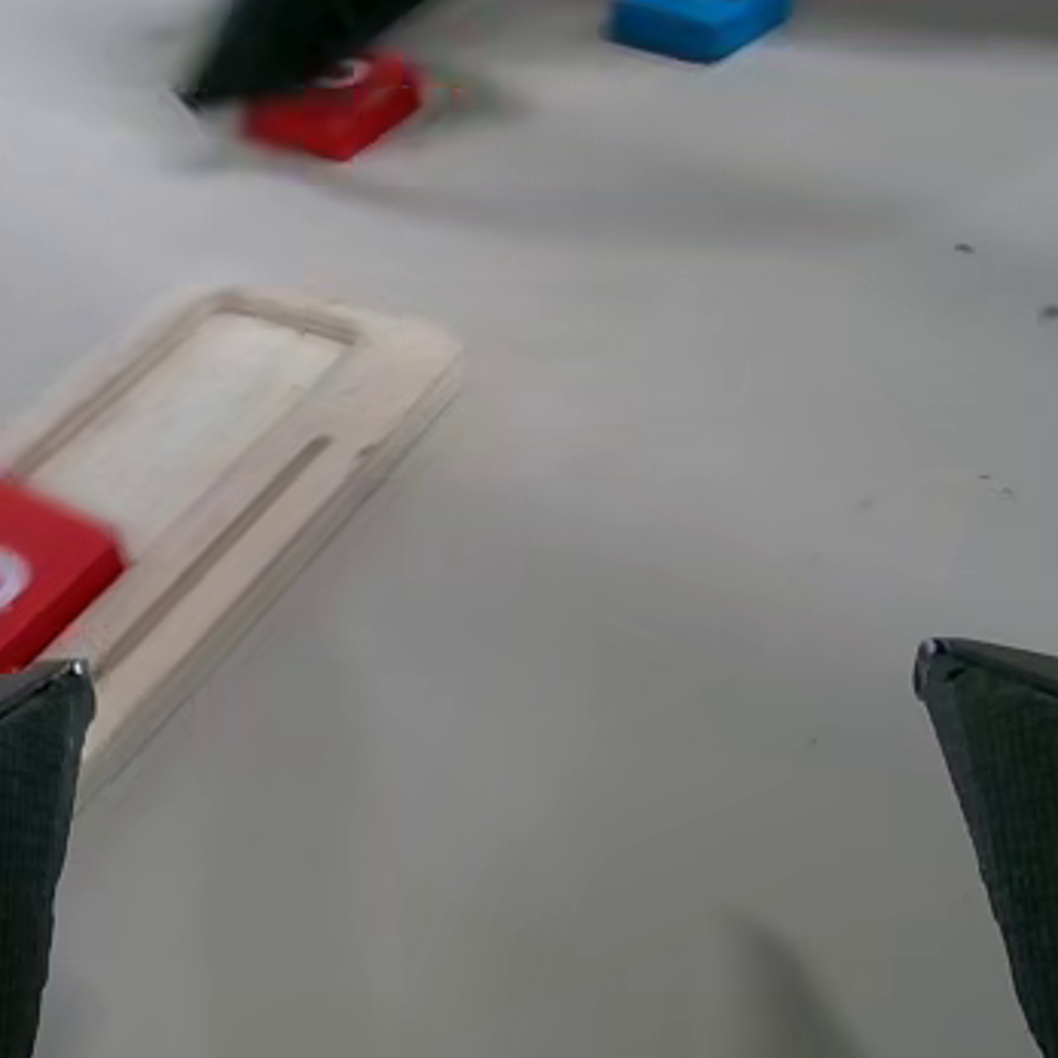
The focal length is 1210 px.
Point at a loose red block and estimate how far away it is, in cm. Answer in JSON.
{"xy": [333, 105], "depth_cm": 24.9}
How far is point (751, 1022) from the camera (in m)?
0.121
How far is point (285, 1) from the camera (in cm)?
24.1
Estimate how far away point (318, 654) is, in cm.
16.2
